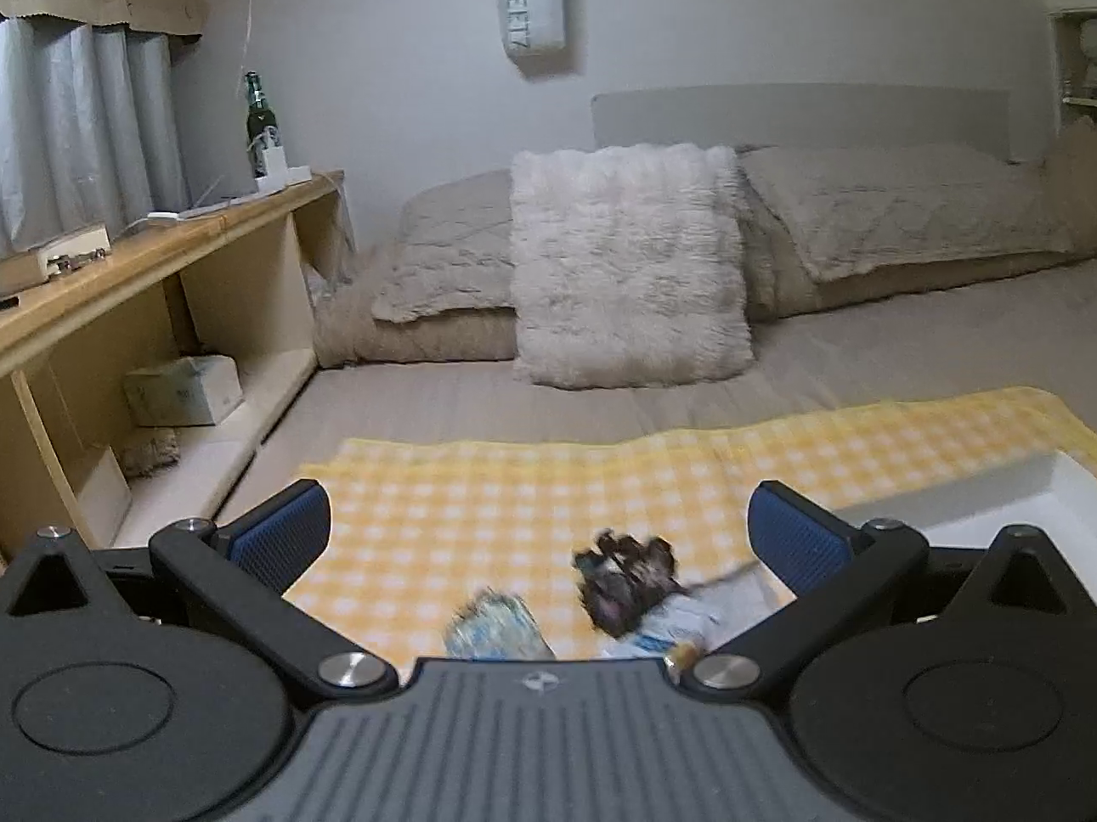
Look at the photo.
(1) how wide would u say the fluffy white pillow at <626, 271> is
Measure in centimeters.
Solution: 35.3 cm
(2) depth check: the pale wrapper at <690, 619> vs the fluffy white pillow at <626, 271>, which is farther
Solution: The fluffy white pillow
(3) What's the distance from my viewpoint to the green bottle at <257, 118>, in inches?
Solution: 47.4 in
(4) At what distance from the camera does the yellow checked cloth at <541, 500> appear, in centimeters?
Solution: 67.4 cm
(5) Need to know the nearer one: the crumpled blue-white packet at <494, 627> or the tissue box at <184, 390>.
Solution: The crumpled blue-white packet
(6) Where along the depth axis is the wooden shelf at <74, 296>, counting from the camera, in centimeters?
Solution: 44.0 cm
